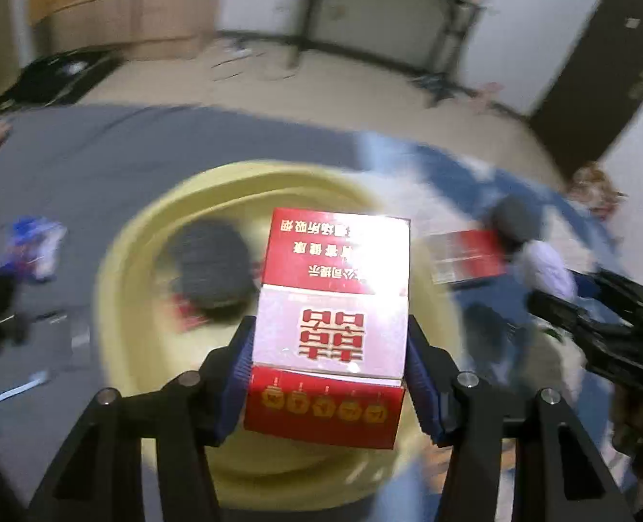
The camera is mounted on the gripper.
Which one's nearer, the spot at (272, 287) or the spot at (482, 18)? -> spot at (272, 287)
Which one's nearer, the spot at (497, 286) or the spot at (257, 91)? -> spot at (497, 286)
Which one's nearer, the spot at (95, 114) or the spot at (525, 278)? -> spot at (525, 278)
